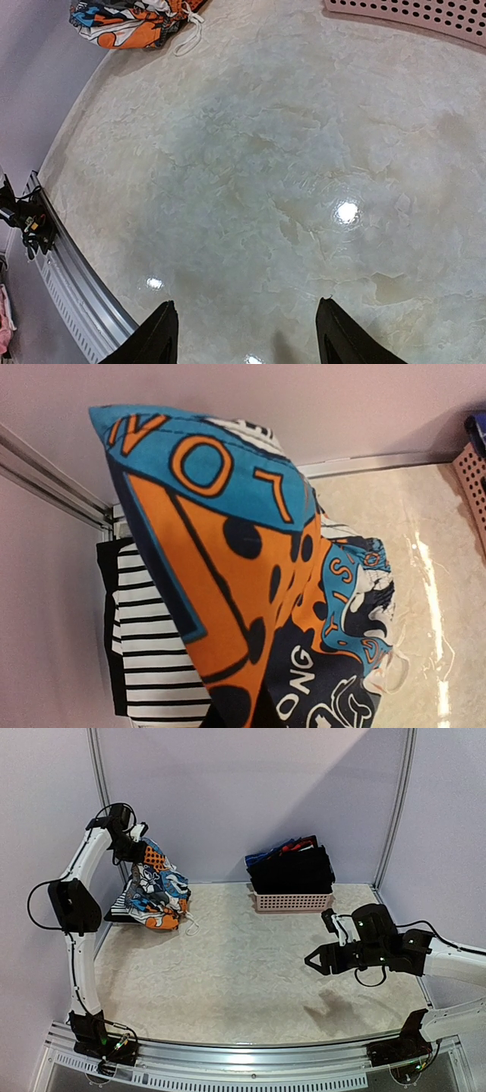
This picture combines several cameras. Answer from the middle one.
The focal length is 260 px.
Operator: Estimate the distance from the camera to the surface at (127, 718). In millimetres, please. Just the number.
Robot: 298
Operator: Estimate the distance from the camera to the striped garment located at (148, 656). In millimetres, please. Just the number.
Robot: 242
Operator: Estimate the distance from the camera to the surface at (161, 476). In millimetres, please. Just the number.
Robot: 62
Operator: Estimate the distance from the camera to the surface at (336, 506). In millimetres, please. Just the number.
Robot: 339
